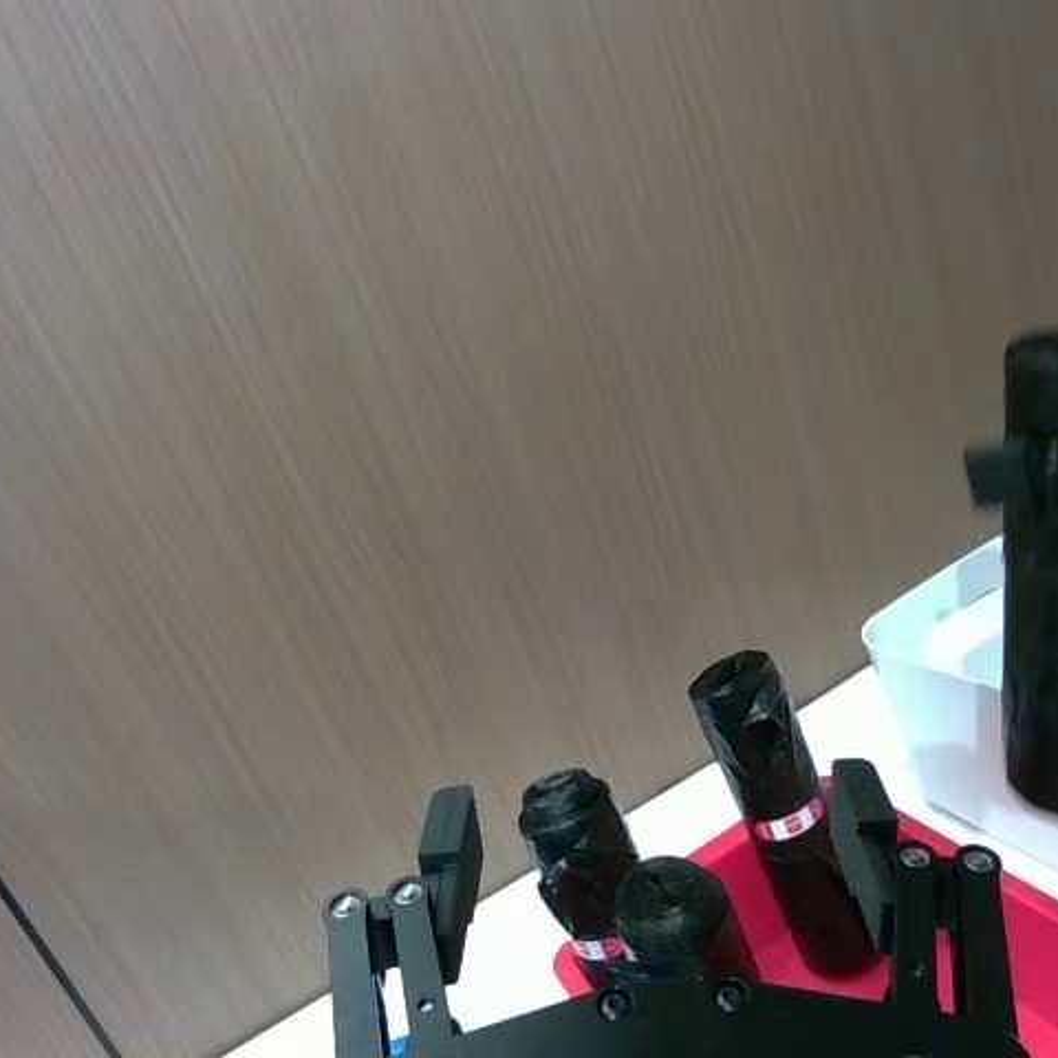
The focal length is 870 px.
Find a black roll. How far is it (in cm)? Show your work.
Pixel: (739, 695)
Edge pixels: (725, 660), (849, 971)
Size in the image = √((849 - 725)² + (971 - 660)²) = 335 px
Physical size ≈ 16.3 cm
Depth = focal length · physical size / size in the image = 870 · 16.3 / 335 = 42.3 cm
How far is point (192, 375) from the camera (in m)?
0.463
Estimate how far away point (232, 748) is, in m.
0.494
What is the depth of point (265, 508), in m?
0.487
